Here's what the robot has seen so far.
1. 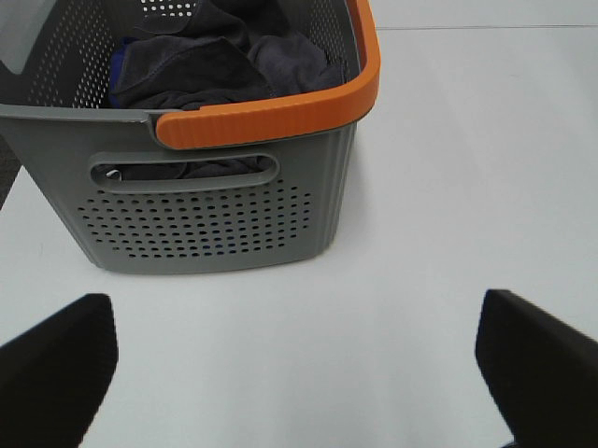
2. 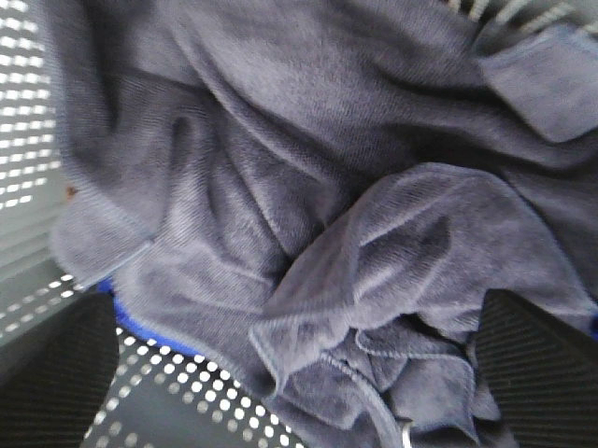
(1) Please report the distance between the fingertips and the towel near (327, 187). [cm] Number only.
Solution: 11
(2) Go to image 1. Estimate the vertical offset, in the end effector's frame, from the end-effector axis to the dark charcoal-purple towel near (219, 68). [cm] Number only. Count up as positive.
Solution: 4
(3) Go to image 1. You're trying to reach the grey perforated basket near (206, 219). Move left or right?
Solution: left
